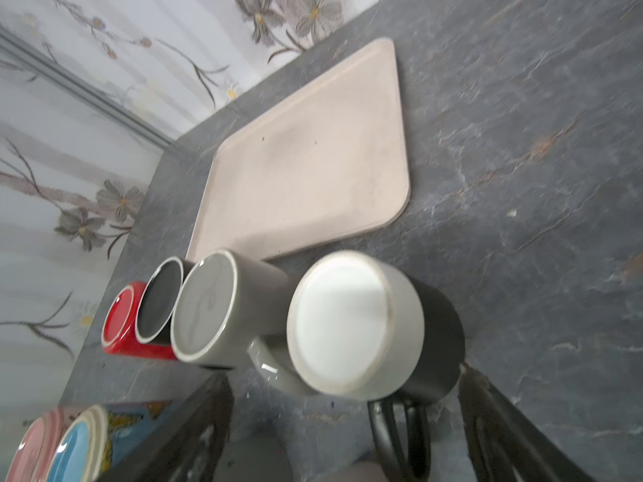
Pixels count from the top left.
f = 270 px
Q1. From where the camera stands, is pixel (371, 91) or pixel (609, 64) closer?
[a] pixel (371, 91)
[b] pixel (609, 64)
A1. b

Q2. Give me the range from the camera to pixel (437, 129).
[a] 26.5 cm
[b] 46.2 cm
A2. a

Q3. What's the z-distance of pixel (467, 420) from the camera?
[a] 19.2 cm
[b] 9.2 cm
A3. b

